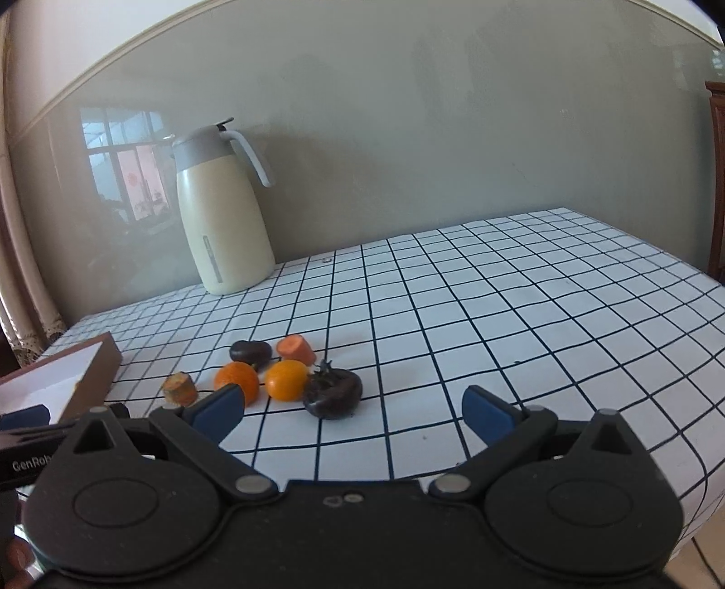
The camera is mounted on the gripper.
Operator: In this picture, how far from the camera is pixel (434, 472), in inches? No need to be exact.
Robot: 7 inches.
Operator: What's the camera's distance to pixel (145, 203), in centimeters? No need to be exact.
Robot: 56 centimeters.
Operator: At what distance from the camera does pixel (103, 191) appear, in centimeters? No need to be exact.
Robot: 54 centimeters.
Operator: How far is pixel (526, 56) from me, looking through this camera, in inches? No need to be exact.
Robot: 18 inches.
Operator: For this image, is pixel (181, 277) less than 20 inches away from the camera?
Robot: Nope.
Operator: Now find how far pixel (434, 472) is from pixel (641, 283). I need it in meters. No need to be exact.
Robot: 0.31 meters.
